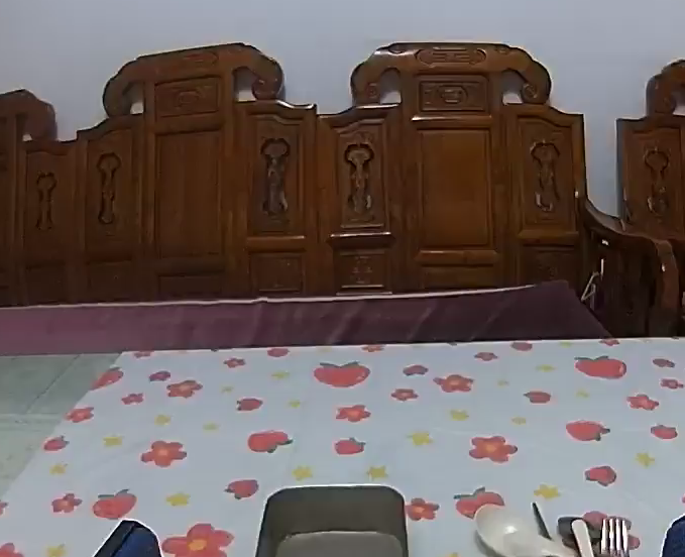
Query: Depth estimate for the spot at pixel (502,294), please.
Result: 5 ft
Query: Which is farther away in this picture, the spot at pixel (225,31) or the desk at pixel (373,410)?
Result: The spot at pixel (225,31)
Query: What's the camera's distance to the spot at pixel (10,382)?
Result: 3 ft
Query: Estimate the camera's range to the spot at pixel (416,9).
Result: 5 ft
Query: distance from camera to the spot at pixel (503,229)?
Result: 5 ft
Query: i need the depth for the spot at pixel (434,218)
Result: 5 ft
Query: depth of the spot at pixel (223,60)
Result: 5 ft
